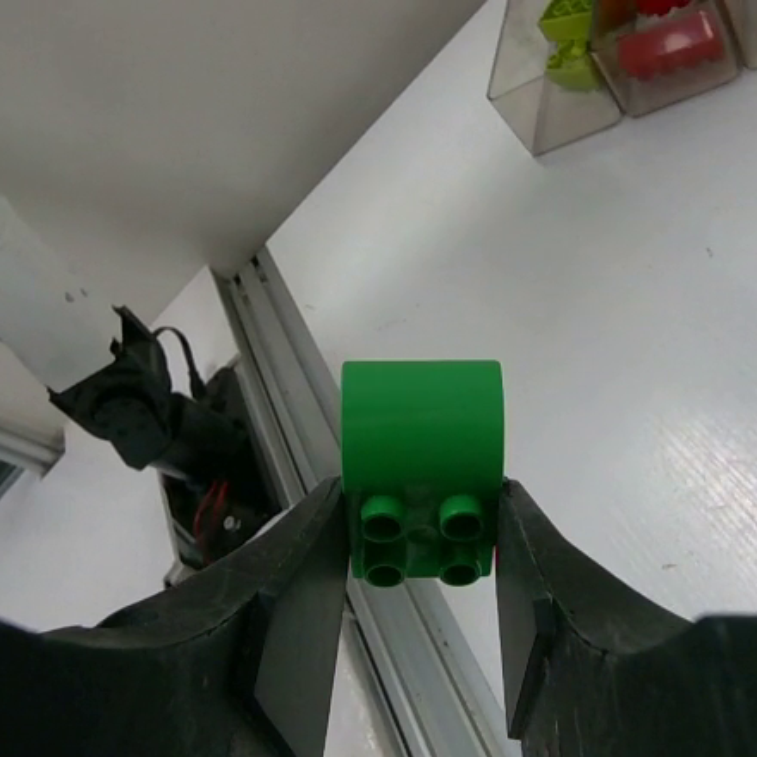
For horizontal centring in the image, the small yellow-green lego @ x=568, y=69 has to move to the left.
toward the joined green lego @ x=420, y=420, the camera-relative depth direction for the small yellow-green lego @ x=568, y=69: closer
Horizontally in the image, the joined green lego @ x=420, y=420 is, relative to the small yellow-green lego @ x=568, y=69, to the left.
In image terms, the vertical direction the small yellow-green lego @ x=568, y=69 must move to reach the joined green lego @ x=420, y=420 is down.
